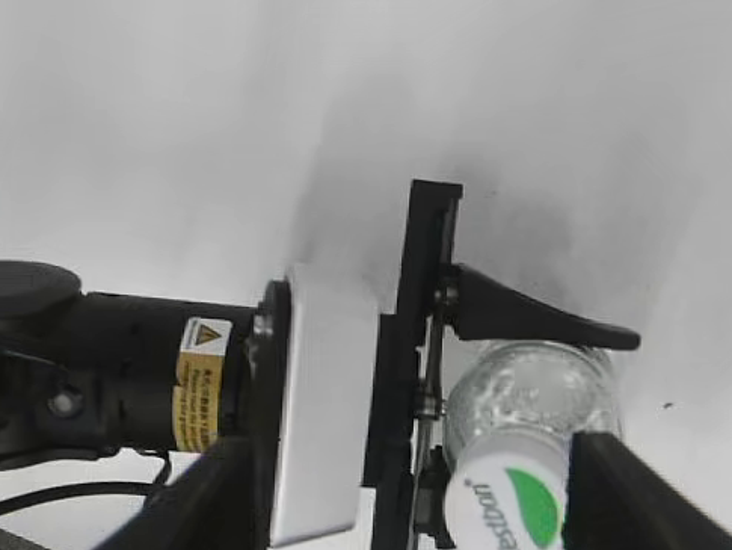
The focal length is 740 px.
- Could you check whether the gripper is right or left of the bottle seen at x=530, y=398 in this image?
[A] right
[B] left
- [B]
- Is the cap seen at x=509, y=519 offset to the right relative to the end effector?
[A] No
[B] Yes
- [B]
- If the goal is to close the gap to the cap seen at x=509, y=519, should the gripper travel up or down in the image?
[A] up
[B] down
- [B]
